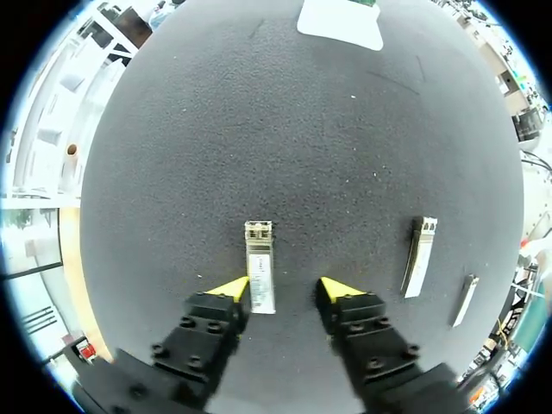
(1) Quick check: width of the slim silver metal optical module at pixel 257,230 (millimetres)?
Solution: The slim silver metal optical module at pixel 257,230: about 15 millimetres.
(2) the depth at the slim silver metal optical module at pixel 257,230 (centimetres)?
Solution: 9.8 centimetres or so.
